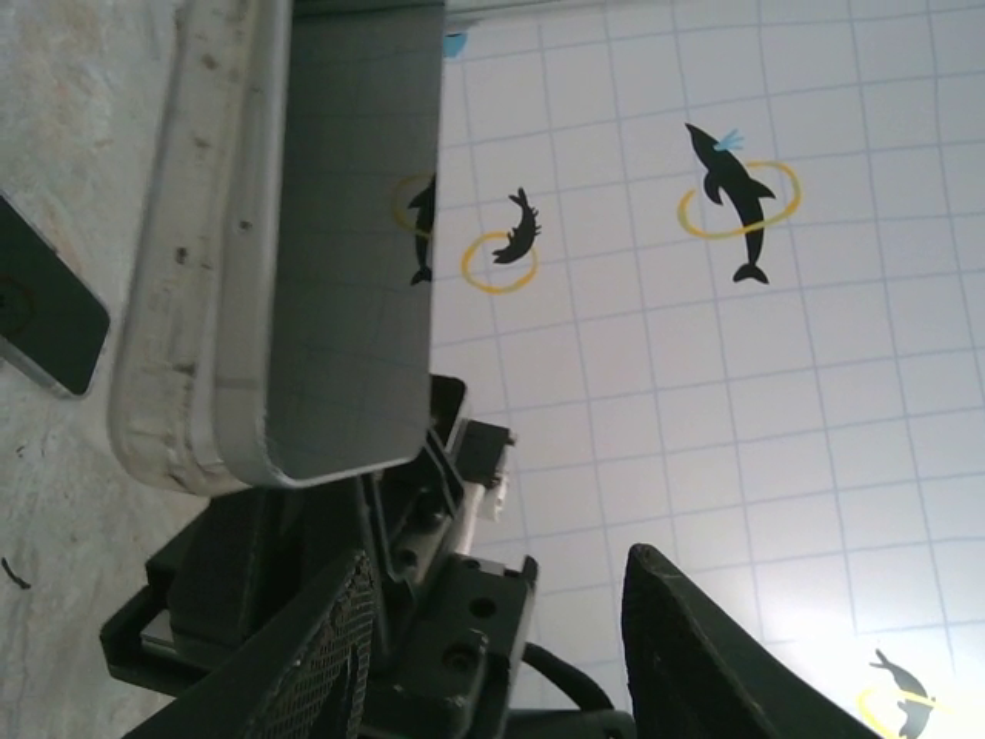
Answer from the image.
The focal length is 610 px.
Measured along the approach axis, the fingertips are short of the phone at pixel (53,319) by 10.1in.
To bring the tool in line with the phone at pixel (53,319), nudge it left.
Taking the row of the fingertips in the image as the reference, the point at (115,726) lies below it.
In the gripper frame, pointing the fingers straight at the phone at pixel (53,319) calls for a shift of 10.3in to the left and 2.4in down.
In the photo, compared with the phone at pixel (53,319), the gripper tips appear lower.
